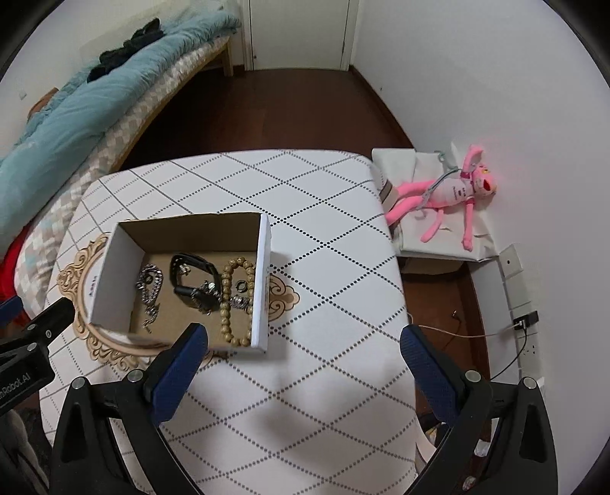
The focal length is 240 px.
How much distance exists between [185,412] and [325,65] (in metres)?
2.325

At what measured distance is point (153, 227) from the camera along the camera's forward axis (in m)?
0.209

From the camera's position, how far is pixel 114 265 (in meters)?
0.193

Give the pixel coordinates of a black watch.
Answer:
(195, 281)

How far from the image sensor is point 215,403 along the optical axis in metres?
0.188

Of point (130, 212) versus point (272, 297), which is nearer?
point (272, 297)

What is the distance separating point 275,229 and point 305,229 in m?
0.037

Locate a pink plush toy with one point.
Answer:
(453, 190)

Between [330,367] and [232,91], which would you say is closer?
[330,367]

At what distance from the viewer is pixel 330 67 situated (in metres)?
1.559

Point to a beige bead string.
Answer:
(232, 301)

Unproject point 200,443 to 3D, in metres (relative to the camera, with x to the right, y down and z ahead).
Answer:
(-0.105, 0.187, 0.165)

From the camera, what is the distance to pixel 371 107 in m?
1.255

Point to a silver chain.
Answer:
[149, 291]

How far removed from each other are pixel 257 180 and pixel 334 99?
1.349m

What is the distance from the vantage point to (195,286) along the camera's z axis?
0.240 metres

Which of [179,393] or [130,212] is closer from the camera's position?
[179,393]

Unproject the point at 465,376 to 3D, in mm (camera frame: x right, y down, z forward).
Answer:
(59, 43, 62)

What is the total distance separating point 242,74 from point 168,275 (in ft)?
6.651

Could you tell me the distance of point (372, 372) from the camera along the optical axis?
0.686 ft

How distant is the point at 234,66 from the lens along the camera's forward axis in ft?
4.786
